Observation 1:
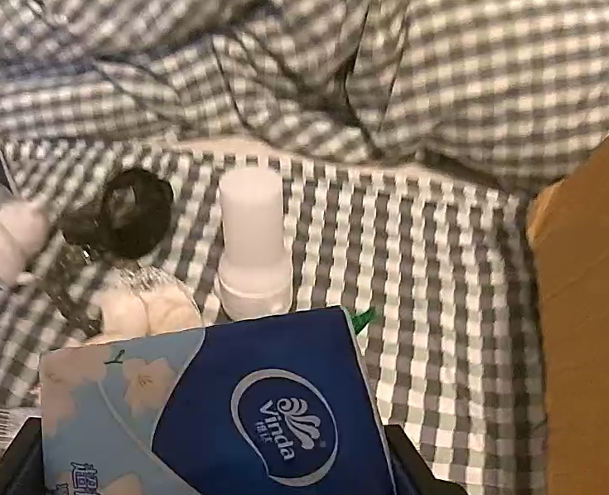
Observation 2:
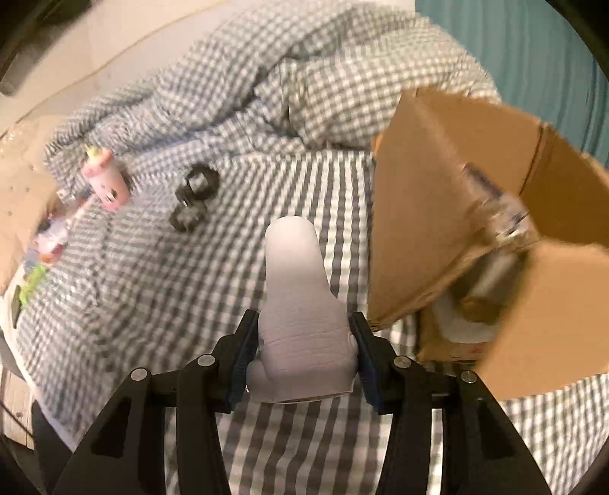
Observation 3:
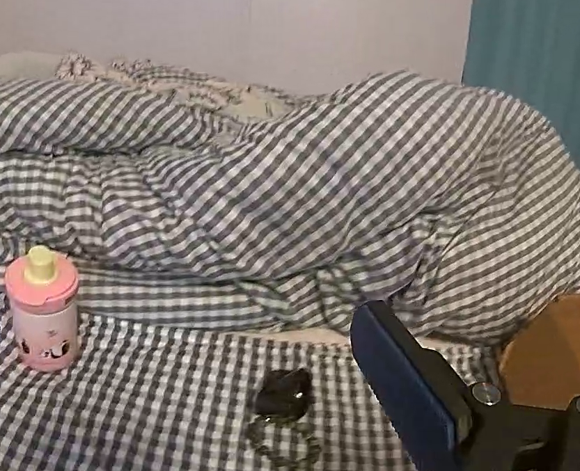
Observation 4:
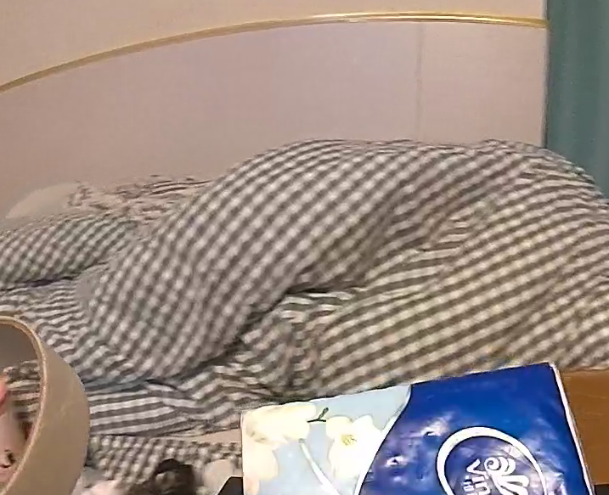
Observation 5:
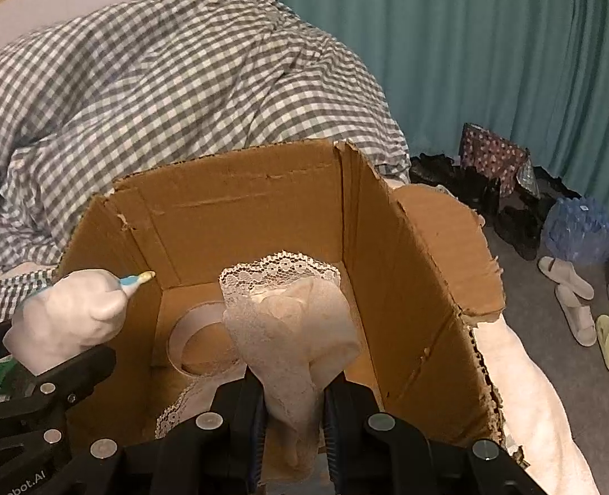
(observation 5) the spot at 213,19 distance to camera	39.3 centimeters
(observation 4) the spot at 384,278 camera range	60.1 centimeters
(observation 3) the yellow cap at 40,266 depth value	39.2 centimeters
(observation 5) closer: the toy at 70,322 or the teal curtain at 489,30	The toy
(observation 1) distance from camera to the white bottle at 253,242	26.4 centimeters
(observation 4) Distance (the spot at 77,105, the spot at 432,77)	106.6 centimeters
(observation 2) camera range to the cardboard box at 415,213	12.7 centimeters
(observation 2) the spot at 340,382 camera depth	8.6 centimeters
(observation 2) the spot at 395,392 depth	6.6 centimeters
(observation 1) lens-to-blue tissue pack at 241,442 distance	9.5 centimeters
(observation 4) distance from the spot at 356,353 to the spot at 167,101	115.3 centimeters
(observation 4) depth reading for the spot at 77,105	151.8 centimeters
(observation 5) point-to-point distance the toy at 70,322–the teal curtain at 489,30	178.4 centimeters
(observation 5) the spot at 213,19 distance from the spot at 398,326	44.7 centimeters
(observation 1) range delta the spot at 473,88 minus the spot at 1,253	4.6 centimeters
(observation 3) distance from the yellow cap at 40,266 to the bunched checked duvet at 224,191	22.3 centimeters
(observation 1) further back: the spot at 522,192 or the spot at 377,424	The spot at 522,192
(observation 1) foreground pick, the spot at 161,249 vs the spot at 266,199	The spot at 266,199
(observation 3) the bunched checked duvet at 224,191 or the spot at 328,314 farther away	The spot at 328,314
